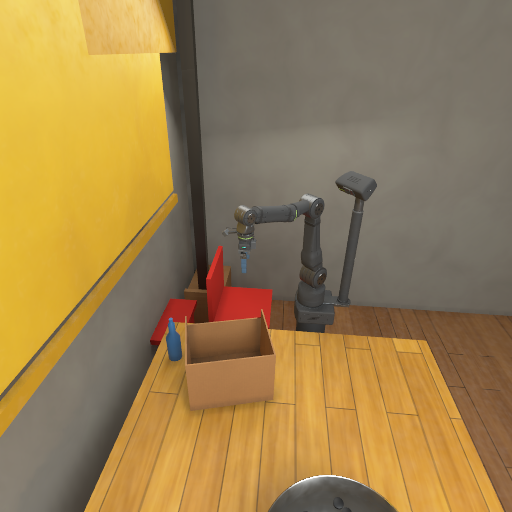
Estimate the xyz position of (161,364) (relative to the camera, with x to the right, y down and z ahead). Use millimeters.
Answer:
(-460, 528, 1742)

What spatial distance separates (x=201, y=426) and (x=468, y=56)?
268.2cm

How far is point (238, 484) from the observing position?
1.269m

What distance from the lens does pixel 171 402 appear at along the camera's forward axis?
1557mm

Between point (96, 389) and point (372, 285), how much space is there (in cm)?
242.7

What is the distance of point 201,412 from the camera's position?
1.517 m

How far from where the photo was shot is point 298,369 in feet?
5.673

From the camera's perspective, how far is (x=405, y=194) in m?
2.799

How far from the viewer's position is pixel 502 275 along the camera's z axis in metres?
3.075

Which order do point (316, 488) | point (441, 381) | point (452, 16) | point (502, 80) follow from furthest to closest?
1. point (502, 80)
2. point (452, 16)
3. point (441, 381)
4. point (316, 488)

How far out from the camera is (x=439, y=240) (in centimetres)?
296.6

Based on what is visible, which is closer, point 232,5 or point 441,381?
point 441,381

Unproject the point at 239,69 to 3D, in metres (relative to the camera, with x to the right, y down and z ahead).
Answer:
(-0.114, -1.285, 2.468)

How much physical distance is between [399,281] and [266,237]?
1255 millimetres

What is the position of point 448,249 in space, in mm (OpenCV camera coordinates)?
(1612, -54, 3000)

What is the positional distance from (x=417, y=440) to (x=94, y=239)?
4.761 ft

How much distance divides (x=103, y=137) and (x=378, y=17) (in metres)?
1.962

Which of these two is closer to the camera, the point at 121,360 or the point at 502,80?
the point at 121,360

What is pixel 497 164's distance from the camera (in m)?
2.626

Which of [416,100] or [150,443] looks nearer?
[150,443]

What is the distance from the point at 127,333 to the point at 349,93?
2.116 m

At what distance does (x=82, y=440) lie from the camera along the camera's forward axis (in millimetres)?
1534

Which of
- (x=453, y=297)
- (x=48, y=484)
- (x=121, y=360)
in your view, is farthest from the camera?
(x=453, y=297)
